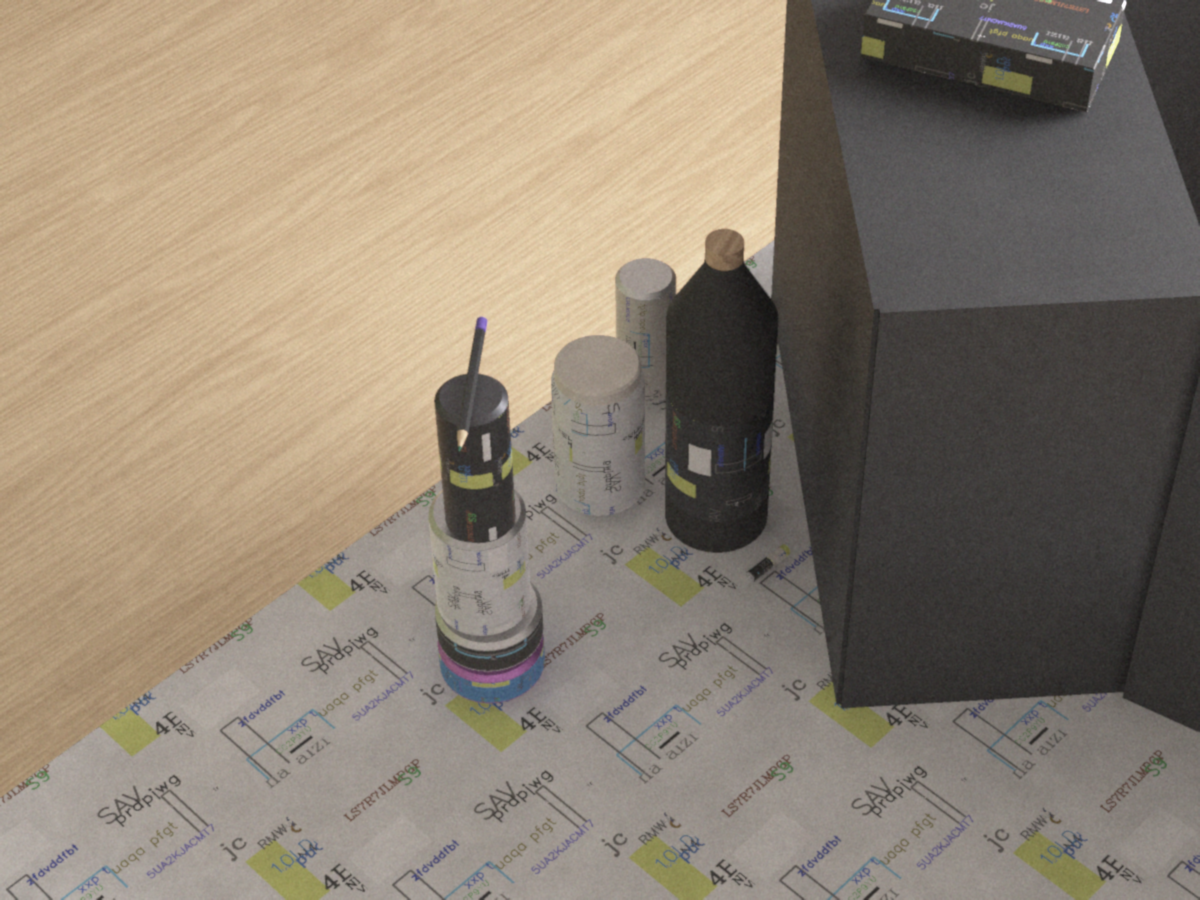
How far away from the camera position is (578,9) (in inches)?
154.36

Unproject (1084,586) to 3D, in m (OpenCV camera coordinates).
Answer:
(0.366, 0.103, 1.786)

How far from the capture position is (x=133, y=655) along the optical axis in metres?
3.004

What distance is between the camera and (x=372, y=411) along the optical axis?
3293 millimetres

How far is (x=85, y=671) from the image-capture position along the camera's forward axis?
2987mm

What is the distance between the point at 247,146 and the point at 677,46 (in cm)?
71.7

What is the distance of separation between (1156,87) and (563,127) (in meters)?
1.724

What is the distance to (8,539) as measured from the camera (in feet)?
10.304

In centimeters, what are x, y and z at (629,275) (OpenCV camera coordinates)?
(2.5, -15.0, 203.2)

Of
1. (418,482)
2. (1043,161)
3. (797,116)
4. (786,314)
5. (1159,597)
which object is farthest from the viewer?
(418,482)

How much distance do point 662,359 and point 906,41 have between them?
44.6 centimetres

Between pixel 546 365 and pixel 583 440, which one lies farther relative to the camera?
pixel 546 365

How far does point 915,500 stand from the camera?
1.703m

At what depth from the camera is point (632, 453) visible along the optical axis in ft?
6.483

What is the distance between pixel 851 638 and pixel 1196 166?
2.136ft

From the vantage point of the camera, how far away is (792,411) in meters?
2.078

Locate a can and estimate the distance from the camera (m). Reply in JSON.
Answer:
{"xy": [645, 317], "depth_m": 2.032}

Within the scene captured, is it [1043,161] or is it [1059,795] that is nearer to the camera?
[1043,161]
